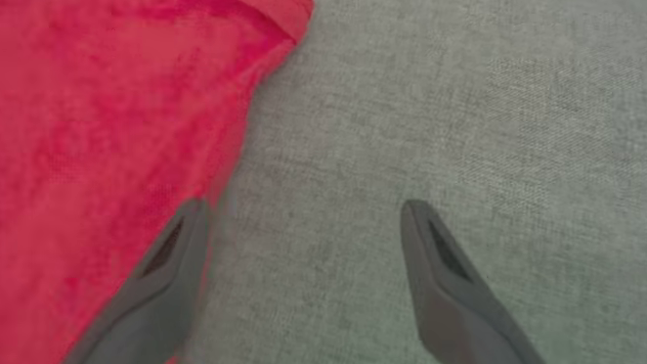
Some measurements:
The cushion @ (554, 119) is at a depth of 17.6 cm.
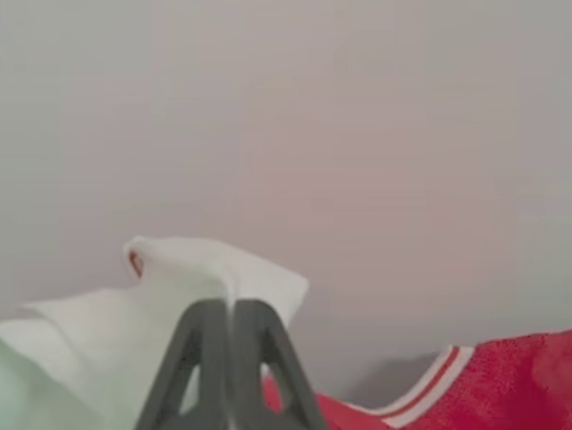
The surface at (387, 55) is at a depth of 21.4 cm.
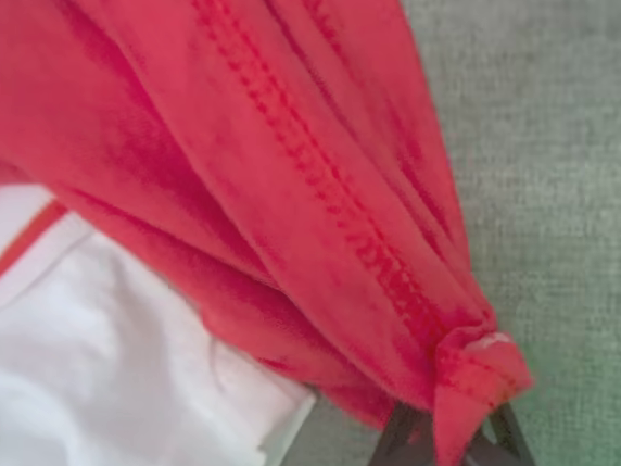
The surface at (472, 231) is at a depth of 9.3 cm.
